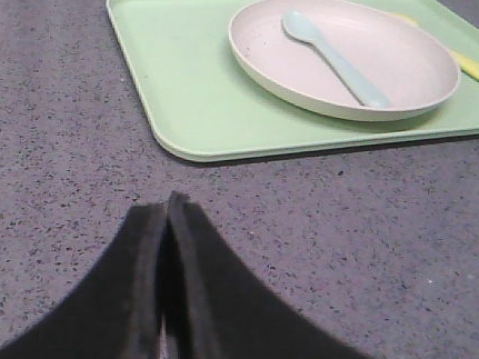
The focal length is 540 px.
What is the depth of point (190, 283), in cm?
8.3
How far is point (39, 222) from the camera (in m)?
0.324
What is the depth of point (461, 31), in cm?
57.9
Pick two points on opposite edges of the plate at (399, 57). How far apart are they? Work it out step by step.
Real size ~ 19.0 cm
Edge pixels: (229, 28), (455, 90)
Size in the image = sqrt((455 - 229)**2 + (90 - 28)**2) = 234 px
